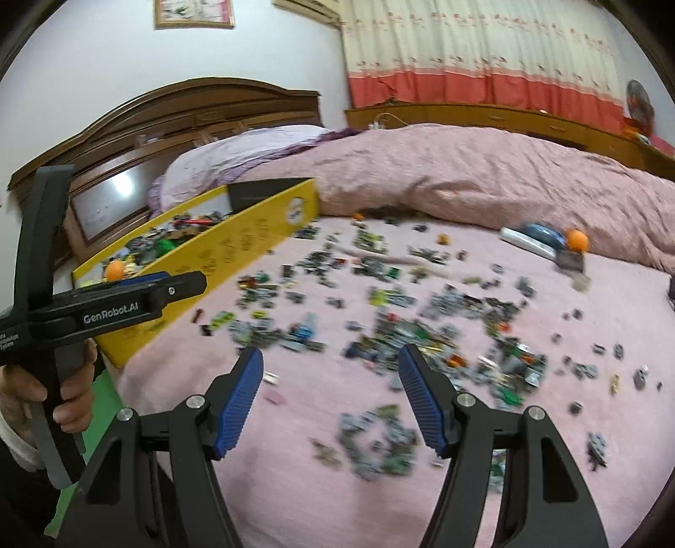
Would the point at <454, 227> be more than 55 centimetres from the camera in this shot? Answer: no
Looking at this photo, what's the depth of the point at <349, 334>? Tell me briefly. Answer: That's 24.0 centimetres.
does the point at <482, 331> exceed 10 centimetres in distance from the camera Answer: yes
